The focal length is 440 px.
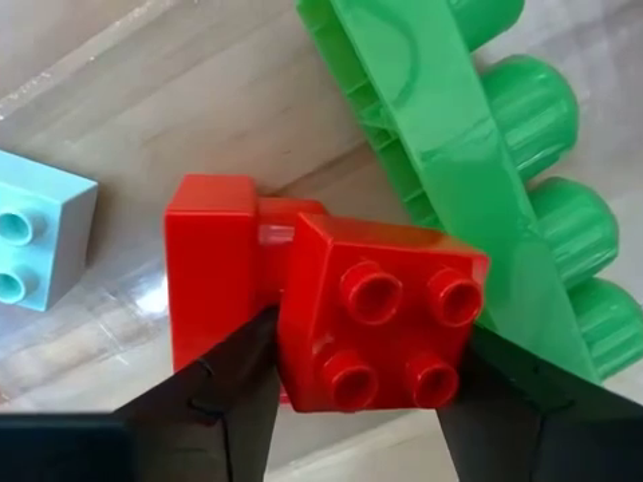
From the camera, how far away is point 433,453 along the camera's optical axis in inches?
6.36

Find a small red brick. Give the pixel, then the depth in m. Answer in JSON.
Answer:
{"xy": [386, 328], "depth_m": 0.074}

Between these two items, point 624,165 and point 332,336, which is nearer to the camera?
point 332,336

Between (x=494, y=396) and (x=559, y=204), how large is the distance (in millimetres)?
51

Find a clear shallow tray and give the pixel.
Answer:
[46,81]

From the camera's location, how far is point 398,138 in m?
0.090

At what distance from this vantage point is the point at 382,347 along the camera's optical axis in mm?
75

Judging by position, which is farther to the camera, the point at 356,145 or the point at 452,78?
the point at 356,145

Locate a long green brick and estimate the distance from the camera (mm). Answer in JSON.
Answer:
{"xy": [473, 176], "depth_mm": 87}

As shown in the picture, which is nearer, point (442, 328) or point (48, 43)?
point (442, 328)

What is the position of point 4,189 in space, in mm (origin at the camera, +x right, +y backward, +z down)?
(-75, -101, -12)

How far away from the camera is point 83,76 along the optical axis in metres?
0.110

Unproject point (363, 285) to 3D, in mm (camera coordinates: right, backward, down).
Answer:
(7, -67, 7)

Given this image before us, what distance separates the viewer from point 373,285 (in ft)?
0.225

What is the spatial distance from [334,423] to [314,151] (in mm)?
98

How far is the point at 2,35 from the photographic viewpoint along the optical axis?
10.6 centimetres

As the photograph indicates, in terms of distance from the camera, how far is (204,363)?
0.238 feet

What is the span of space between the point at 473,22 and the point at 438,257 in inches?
1.89

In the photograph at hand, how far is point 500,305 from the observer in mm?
98

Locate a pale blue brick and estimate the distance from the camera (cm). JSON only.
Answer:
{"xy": [2, 226], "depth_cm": 10.2}

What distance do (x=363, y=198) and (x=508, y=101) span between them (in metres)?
0.047
